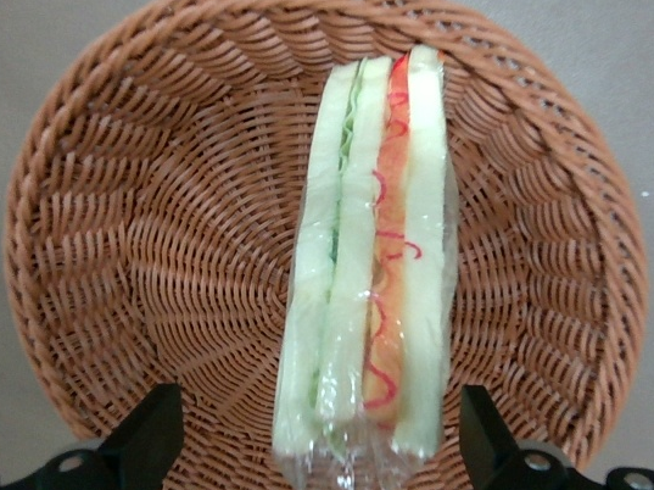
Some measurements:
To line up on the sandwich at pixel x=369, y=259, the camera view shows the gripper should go up.
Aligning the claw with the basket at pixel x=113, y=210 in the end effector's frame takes 12cm left and 5cm up.
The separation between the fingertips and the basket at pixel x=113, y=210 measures 16cm.
